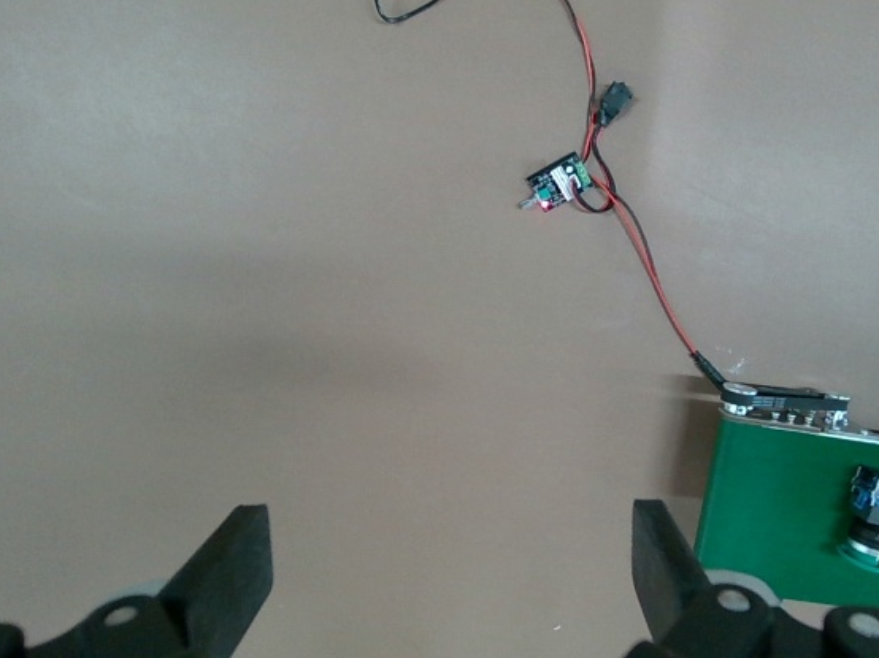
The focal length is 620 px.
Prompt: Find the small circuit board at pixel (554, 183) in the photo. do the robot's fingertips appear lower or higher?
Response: In the photo, the robot's fingertips appear lower than the small circuit board at pixel (554, 183).

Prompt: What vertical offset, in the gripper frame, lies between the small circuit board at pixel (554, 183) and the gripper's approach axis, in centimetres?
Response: Estimate: 11.8 centimetres up.

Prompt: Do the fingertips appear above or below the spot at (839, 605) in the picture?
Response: The fingertips appear above the spot at (839, 605) in the picture.

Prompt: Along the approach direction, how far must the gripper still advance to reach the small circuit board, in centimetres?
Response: 39.0 centimetres in the pointing direction.

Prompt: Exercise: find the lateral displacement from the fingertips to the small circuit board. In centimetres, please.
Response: Just about 6.3 centimetres to the right.

